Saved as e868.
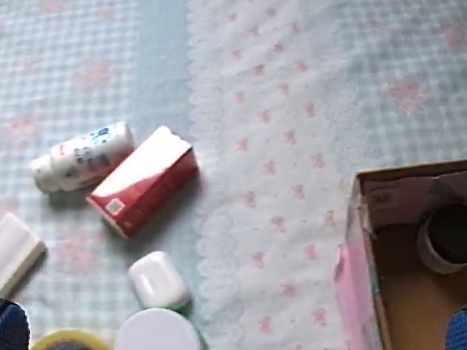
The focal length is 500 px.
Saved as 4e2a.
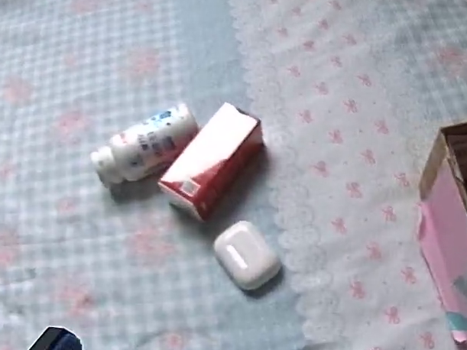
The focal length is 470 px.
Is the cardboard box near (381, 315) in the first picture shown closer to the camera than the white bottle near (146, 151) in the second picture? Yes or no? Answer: Yes
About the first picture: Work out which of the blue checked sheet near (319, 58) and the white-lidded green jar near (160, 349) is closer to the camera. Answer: The white-lidded green jar
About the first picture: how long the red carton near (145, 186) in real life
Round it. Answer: About 11 centimetres
